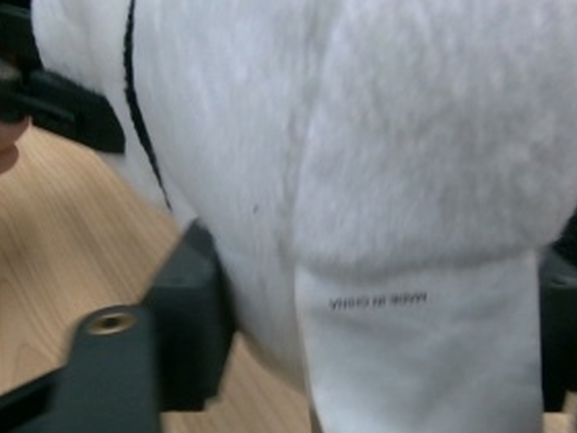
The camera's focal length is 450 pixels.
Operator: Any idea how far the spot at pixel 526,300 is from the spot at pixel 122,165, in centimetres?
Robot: 16.4 centimetres
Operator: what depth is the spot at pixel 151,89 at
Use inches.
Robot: 4.1 inches
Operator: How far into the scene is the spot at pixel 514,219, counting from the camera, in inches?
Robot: 2.4 inches
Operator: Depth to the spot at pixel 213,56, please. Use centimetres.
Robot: 7.1 centimetres
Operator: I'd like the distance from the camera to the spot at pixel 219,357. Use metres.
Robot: 0.079 metres
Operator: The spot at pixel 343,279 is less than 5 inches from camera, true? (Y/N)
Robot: Y
